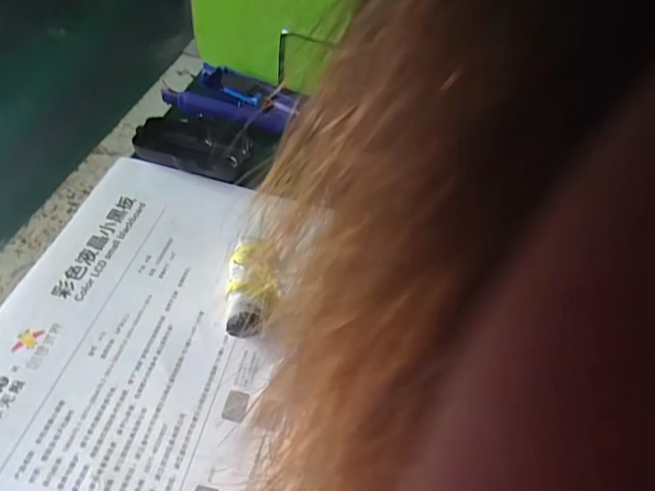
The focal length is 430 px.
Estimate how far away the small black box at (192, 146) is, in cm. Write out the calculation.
Opposite edges: (136, 128), (248, 158)
True span ~ 11.6 cm
Span in pixels = sqrt((248 - 136)**2 + (158 - 128)**2) = 116 px
Distance = focal length * true span / span in pixels = 430 * 11.6 / 116 = 43.0 cm
